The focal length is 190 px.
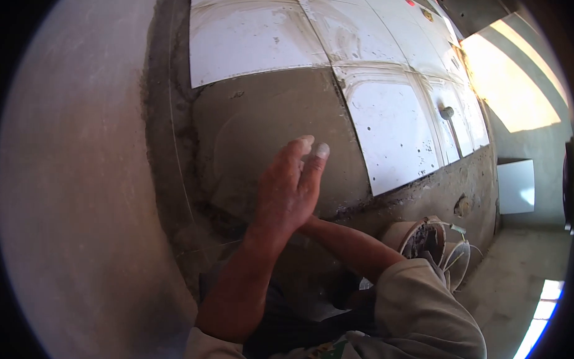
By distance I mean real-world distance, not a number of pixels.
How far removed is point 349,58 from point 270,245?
0.760m

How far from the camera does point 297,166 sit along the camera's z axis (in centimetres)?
22.6

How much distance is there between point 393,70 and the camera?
2.172ft

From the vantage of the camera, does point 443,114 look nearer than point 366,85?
No

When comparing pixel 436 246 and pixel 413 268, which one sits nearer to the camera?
pixel 413 268

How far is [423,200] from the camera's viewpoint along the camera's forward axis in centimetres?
70.9

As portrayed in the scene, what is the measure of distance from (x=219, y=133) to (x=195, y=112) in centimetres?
11.9

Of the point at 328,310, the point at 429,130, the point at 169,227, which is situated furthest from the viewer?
the point at 429,130

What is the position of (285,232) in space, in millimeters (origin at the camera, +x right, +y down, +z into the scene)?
(-2, 59, 207)

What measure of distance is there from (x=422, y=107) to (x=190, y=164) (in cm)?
100.7

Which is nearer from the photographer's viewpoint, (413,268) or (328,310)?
(413,268)

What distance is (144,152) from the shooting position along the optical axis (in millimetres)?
478

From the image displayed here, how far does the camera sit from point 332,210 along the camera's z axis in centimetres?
59.0

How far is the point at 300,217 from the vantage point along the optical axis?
210mm

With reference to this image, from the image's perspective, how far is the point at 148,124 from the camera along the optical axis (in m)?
0.524

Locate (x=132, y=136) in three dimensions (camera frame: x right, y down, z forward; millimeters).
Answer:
(-450, -130, 412)

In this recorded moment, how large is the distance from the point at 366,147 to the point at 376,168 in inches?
3.18

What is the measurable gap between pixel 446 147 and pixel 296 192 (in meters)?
0.979

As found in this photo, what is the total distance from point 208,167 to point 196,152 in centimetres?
6.8

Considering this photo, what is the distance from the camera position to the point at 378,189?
2.021 feet

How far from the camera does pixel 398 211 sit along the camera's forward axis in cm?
67.8

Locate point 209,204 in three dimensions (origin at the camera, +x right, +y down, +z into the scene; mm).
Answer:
(-223, 72, 516)

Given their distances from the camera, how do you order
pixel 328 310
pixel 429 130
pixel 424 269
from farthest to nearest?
1. pixel 429 130
2. pixel 328 310
3. pixel 424 269
